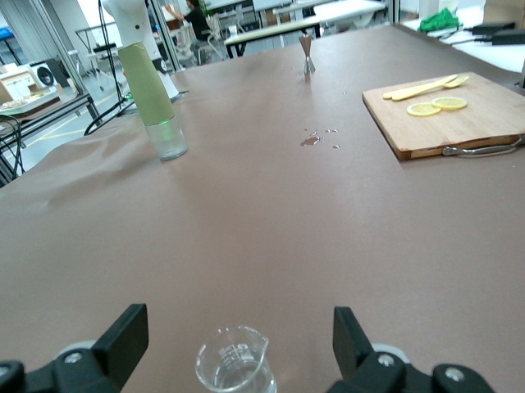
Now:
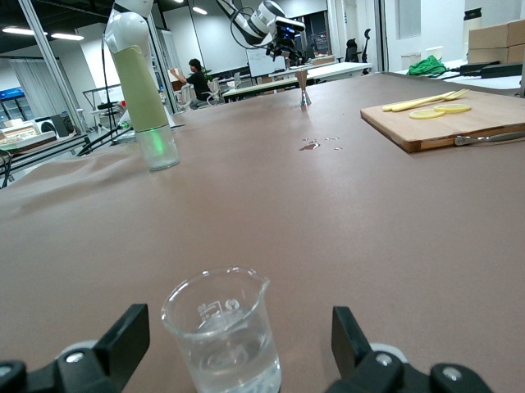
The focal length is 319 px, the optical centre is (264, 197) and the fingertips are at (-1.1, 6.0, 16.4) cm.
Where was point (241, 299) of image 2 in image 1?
[249, 345]
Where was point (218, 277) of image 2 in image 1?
[231, 332]
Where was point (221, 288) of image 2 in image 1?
[234, 340]
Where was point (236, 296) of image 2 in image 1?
[245, 342]
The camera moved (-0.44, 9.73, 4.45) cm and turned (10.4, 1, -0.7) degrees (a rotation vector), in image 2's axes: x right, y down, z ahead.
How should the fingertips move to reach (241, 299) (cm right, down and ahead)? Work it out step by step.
Match in image 1: (249, 345)
Lens distortion: small
Without the rotation = (249, 345) rotated by (-10.4, -1, 0.7) degrees = (239, 423)
Disparity in y = 423 - 299 = 124 px
Pixels from centre = 423 - 197 = 226 px
Depth = (focal length * move down - pixels from centre * move ahead) / disparity = (319 * 9.73 - 226 * 4.45) / 124 = (3103.87 - 1005.7) / 124 = 2098.17 / 124 = 16.9 cm
Right of the camera = (x - centre x) * depth / focal length = (241 - 264) * 16.9 / 319 = -1.2 cm
Down from the camera = (y - centre y) * depth / focal length = (299 - 197) * 16.9 / 319 = 5.4 cm
Offset = (right, down, depth) - fingertips = (-1.2, 5.4, 16.9) - (-1.1, 6.0, 16.4) = (-0.1, -0.6, 0.5) cm
Between the fingers? maybe
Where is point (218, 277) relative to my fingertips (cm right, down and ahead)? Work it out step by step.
Match in image 1: (231, 332)
Lens distortion: small
Without the rotation = (231, 332) rotated by (-10.4, -1, 0.7) degrees = (219, 407)
Disparity in y = 407 - 277 = 130 px
Pixels from centre = 407 - 197 = 210 px
Depth = (focal length * move down - pixels from centre * move ahead) / disparity = (319 * 9.73 - 210 * 4.45) / 130 = (3103.87 - 934.5) / 130 = 2169.37 / 130 = 16.7 cm
Right of the camera = (x - centre x) * depth / focal length = (218 - 264) * 16.7 / 319 = -2.4 cm
Down from the camera = (y - centre y) * depth / focal length = (277 - 197) * 16.7 / 319 = 4.2 cm
Offset = (right, down, depth) - fingertips = (-2.4, 4.2, 16.7) - (-1.1, 6.0, 16.4) = (-1.3, -1.8, 0.3) cm
Between the fingers? maybe
